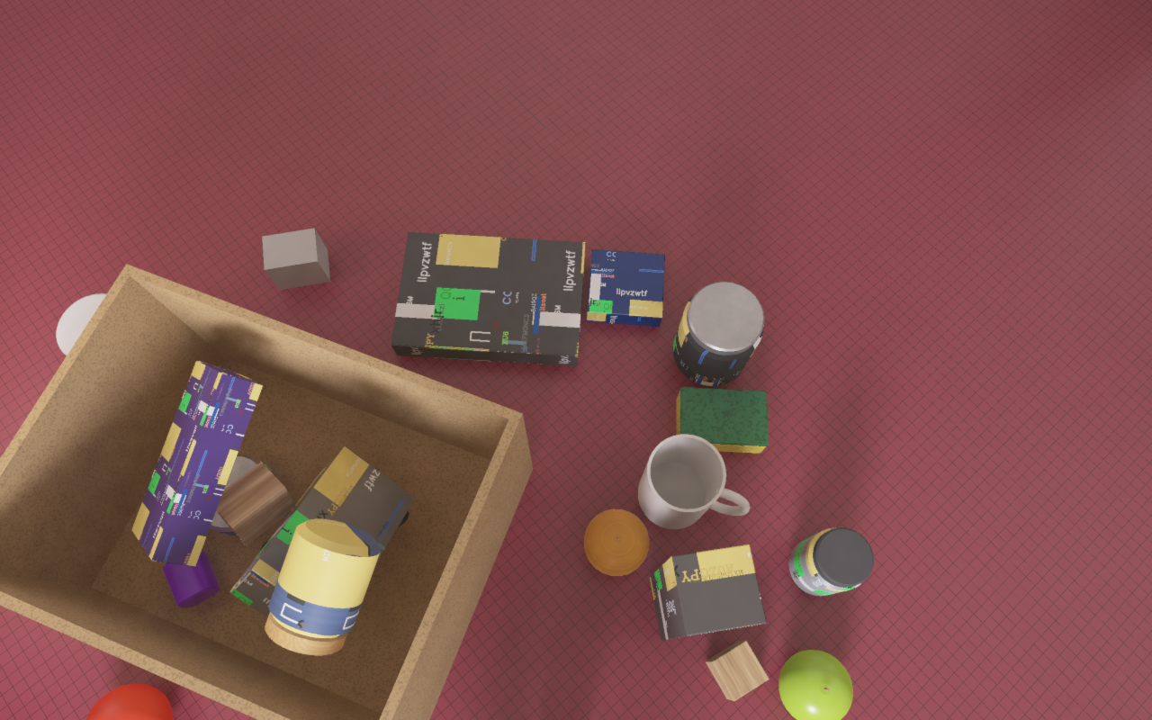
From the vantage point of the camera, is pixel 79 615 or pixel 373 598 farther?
pixel 373 598

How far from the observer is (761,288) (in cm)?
99.1

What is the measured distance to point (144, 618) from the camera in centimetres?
80.1

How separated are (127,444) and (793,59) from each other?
956 millimetres

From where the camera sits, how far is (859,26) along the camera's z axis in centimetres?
113.3

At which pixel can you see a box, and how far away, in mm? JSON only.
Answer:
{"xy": [706, 592], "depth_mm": 674}

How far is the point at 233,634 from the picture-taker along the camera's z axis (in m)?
0.84

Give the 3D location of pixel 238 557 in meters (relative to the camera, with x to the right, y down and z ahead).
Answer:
(-0.366, 0.214, 0.872)

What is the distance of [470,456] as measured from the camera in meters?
0.91

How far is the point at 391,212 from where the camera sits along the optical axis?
102.3 cm

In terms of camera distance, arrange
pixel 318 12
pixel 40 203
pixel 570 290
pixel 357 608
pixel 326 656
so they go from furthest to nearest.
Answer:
pixel 318 12 → pixel 40 203 → pixel 570 290 → pixel 326 656 → pixel 357 608

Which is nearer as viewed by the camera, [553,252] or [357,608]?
[357,608]

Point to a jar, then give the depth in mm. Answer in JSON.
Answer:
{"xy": [718, 333], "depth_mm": 847}

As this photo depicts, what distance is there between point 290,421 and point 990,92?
3.305 feet

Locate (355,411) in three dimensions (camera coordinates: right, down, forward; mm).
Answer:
(-255, 60, 929)

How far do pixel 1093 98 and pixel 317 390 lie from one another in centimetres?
108.7

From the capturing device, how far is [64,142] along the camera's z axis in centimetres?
105.6

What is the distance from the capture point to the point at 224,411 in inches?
28.28

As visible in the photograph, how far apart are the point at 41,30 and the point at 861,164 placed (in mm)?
1137
